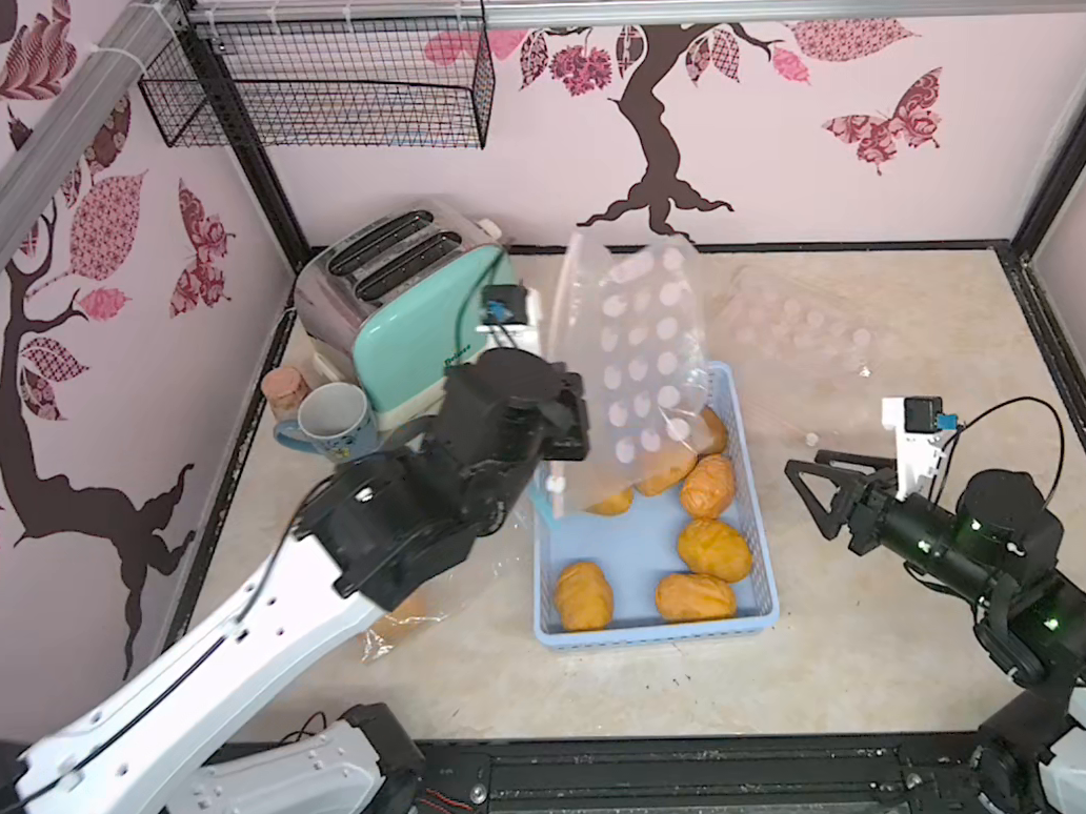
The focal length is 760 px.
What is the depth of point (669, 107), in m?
1.095
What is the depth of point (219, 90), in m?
0.991
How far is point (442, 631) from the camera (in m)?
0.852
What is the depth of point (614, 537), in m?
0.911
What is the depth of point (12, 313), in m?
0.693
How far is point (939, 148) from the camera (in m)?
1.164
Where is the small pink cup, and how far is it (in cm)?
(284, 387), 92.7 cm
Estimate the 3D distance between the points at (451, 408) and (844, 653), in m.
0.596
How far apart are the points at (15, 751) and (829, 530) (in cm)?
57.3
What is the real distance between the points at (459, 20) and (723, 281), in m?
0.537
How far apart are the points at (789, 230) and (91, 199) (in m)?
0.937
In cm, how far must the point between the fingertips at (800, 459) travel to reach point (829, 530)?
9.1
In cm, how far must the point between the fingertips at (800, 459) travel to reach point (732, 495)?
21.0
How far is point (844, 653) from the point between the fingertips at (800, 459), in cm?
26.0
